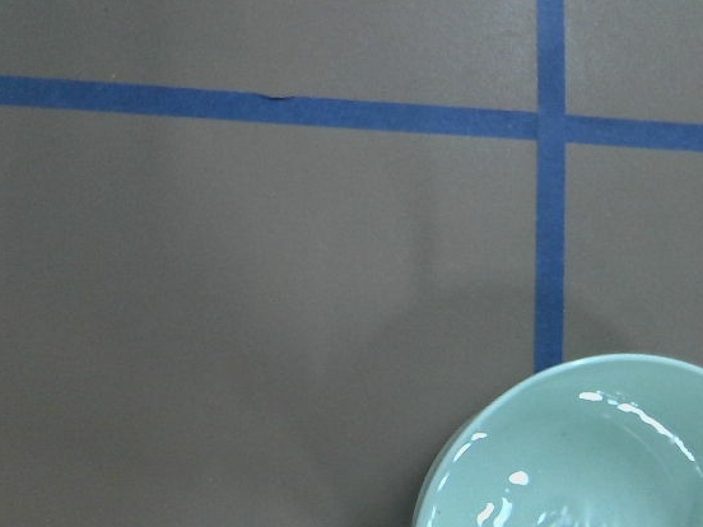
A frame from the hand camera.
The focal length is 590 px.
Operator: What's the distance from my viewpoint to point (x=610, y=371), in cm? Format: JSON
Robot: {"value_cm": 17.2}
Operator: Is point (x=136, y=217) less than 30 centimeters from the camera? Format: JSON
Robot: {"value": true}
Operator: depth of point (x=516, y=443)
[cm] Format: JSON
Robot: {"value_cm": 18.6}
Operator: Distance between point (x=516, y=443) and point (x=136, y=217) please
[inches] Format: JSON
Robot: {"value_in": 5.6}
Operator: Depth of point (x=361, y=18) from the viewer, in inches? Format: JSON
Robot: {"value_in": 8.1}
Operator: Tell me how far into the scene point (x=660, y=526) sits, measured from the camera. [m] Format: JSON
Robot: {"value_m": 0.186}
